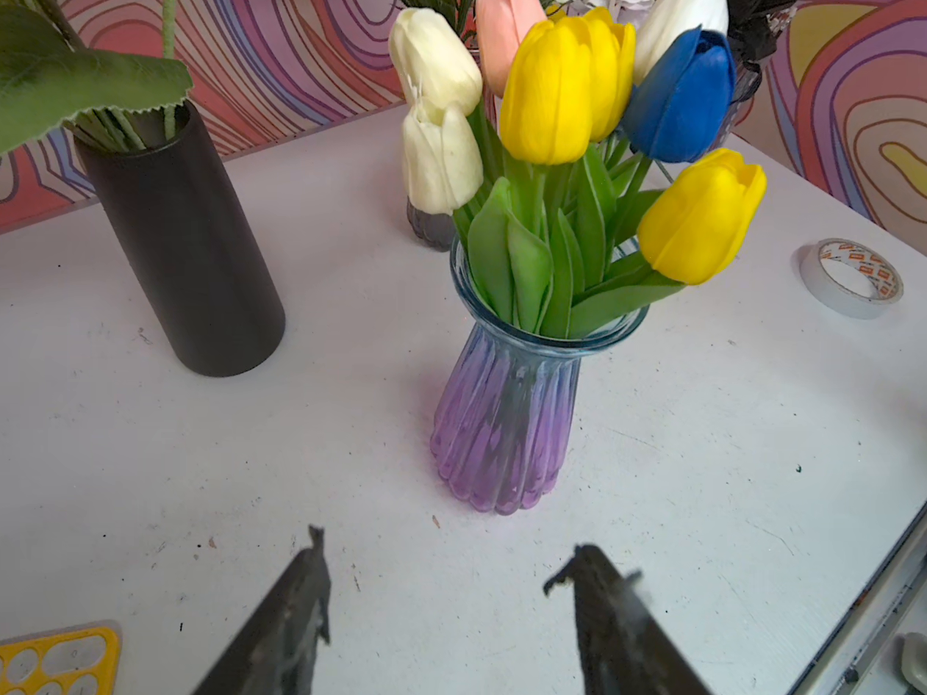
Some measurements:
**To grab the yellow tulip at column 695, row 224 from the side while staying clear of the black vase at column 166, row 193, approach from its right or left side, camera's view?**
Right

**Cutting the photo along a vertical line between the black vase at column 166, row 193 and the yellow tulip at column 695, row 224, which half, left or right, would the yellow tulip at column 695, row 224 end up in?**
Right

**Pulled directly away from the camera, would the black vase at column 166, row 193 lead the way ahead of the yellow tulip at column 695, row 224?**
Yes

